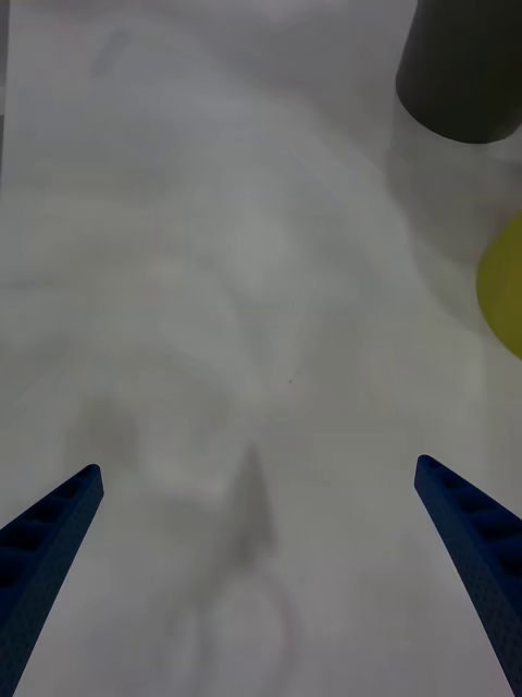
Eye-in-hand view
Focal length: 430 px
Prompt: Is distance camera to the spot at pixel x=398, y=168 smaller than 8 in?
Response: Nope

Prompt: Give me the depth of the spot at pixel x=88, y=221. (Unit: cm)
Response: 37.5 cm.

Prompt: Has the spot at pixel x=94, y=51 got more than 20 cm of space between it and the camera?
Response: Yep

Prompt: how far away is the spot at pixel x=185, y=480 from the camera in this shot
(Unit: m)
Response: Somewhere near 0.303 m.

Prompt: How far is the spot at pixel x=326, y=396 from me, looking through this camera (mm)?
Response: Around 341 mm.

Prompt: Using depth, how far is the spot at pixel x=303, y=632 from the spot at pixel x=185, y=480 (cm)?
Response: Approximately 12.7 cm.

